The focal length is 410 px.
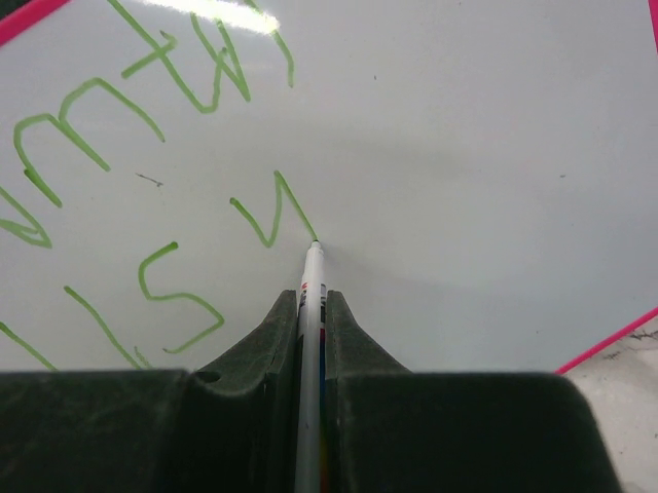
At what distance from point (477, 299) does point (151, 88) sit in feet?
0.594

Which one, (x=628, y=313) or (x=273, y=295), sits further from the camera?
(x=628, y=313)

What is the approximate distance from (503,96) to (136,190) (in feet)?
0.531

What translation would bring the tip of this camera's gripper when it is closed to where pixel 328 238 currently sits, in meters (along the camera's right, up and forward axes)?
(0.004, 0.024, 0.037)

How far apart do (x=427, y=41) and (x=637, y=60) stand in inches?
4.11

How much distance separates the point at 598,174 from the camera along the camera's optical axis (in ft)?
0.661

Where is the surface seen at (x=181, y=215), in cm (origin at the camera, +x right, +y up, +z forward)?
(-6.4, 1.4, 17.0)

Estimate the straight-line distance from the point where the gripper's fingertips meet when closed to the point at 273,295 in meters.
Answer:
0.047

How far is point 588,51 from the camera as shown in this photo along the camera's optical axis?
0.177 meters

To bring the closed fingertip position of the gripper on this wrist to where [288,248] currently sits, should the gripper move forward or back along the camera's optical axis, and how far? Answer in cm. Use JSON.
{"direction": "forward", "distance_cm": 3.5}

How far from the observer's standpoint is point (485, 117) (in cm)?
17.9

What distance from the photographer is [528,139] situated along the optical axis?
7.35 inches

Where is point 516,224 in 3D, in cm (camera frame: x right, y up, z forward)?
(9.3, 1.2, 20.2)

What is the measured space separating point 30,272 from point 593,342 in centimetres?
30.5

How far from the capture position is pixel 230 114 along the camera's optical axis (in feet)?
0.523

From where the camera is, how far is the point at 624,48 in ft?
0.591

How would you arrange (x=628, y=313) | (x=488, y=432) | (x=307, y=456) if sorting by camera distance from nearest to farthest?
(x=488, y=432) < (x=307, y=456) < (x=628, y=313)

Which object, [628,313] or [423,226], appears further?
[628,313]

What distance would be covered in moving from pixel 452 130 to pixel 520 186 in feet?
0.154

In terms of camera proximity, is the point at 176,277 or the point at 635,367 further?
the point at 635,367

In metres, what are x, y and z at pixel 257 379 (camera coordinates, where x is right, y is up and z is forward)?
(-0.014, -0.024, 0.075)

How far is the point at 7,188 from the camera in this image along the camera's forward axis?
0.506 ft

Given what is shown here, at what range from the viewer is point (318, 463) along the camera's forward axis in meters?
0.082

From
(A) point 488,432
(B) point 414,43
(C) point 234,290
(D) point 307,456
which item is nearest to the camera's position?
(A) point 488,432

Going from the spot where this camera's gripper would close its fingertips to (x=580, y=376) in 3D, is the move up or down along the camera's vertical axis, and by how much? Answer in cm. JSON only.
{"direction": "down", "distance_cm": 6.6}

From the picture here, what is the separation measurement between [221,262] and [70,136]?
0.076 m

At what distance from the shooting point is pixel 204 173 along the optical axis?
166 millimetres
